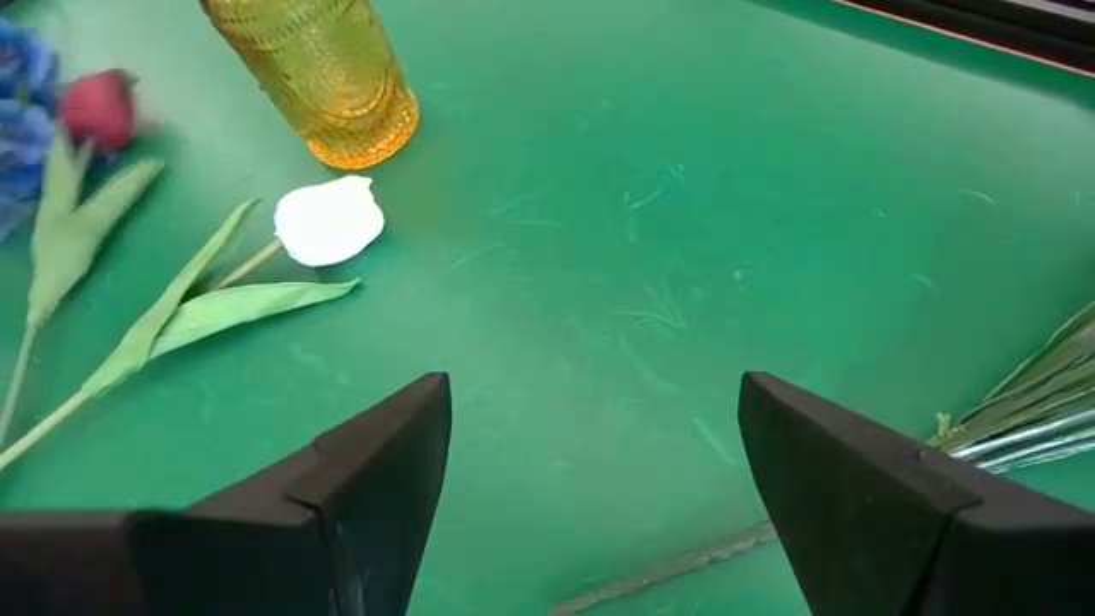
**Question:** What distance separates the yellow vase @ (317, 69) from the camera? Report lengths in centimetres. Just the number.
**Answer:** 23.2

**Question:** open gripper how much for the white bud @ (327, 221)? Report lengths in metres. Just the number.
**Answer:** 0.047

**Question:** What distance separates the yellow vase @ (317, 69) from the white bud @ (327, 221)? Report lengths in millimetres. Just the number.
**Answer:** 64

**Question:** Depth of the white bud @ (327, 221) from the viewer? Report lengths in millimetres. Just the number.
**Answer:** 246

